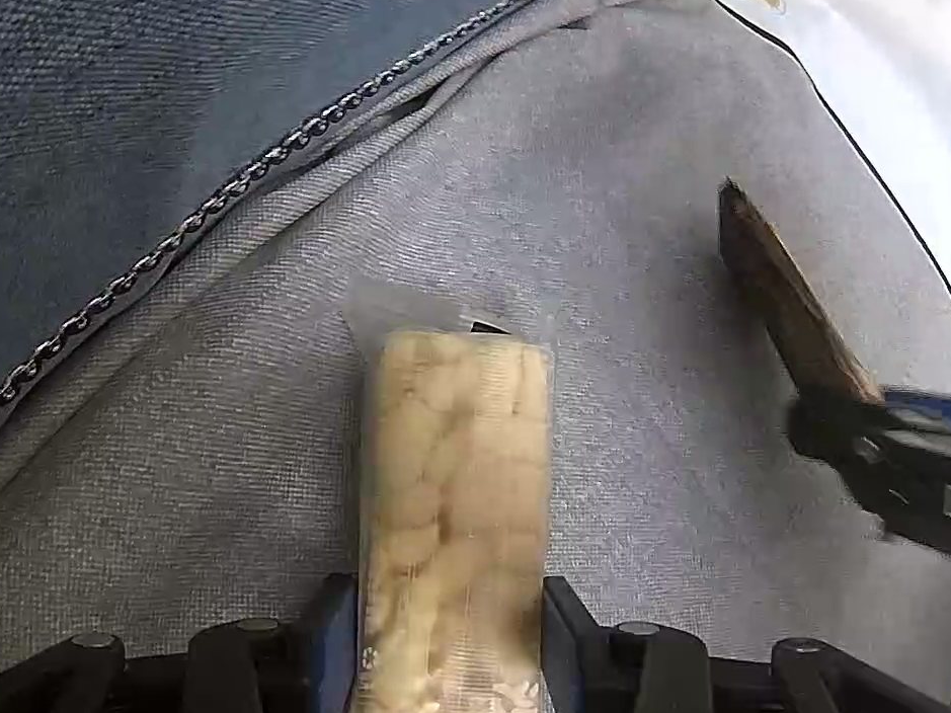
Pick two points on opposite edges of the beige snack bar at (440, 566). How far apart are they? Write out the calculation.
Physical span ≈ 3.3 cm
Opposite edges: (365, 563), (542, 571)
Span in pixels = √((542 − 365)² + (571 − 563)²) = 177 px
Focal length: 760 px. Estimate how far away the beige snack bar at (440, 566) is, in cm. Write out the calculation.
Distance from the camera = focal length × physical span ÷ span in pixels = 760 × 3.3 ÷ 177 = 14.2 cm
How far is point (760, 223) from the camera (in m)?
0.215
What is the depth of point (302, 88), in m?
0.130
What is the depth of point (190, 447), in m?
0.157
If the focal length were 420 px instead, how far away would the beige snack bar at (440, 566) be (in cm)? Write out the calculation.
Distance from the camera = focal length × physical span ÷ span in pixels = 420 × 3.3 ÷ 177 = 7.8 cm
